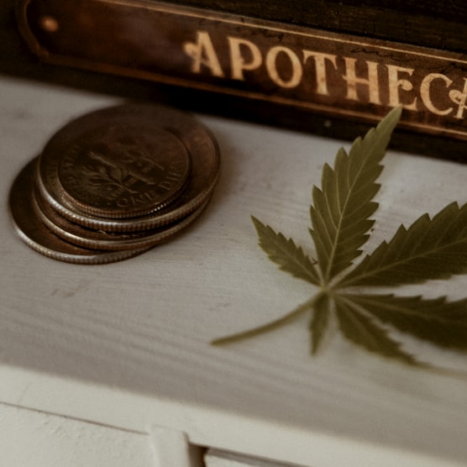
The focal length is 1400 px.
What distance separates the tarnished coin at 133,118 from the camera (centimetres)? 19.9
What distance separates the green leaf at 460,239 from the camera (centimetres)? 18.2
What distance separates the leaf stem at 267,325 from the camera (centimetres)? 17.7
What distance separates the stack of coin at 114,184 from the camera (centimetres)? 18.8
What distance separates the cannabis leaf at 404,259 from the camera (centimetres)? 18.0
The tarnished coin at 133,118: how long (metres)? 0.025
